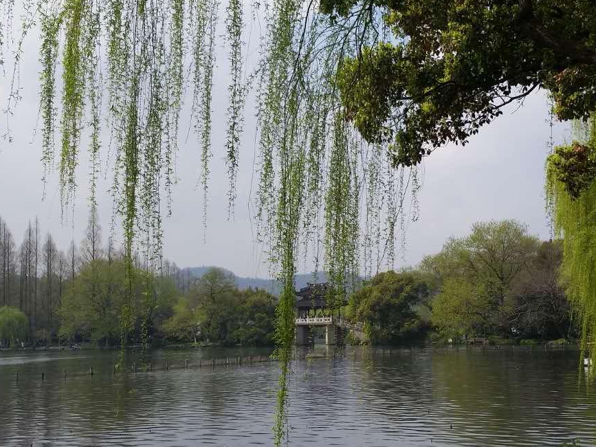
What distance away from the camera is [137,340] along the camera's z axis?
7843 cm

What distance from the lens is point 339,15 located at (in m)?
5.02

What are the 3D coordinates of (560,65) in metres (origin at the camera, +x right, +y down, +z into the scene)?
(2.56, -1.55, 8.62)

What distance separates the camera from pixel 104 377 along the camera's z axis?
158 feet

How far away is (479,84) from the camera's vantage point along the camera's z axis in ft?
29.0

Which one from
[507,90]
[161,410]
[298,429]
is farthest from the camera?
[161,410]

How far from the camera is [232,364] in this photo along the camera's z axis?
59.1 meters

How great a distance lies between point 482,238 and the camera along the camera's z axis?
7611 cm

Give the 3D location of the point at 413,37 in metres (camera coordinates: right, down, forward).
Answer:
(1.24, -2.02, 9.39)

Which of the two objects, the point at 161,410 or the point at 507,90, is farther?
the point at 161,410

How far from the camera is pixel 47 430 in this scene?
89.0ft

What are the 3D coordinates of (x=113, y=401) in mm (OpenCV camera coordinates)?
(-7703, 7376, 35595)

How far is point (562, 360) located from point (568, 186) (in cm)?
4309

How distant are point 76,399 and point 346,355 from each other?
3537cm

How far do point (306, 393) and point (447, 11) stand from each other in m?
29.4

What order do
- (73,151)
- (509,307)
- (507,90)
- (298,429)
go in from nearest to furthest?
(73,151)
(507,90)
(298,429)
(509,307)

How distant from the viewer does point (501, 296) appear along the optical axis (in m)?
74.0

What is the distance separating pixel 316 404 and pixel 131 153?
97.1ft

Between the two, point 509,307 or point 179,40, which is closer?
point 179,40

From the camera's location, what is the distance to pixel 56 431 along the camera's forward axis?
26776 mm

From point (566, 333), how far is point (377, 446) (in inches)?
2128

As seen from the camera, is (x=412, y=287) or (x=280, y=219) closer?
(x=280, y=219)

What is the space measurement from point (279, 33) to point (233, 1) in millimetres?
316
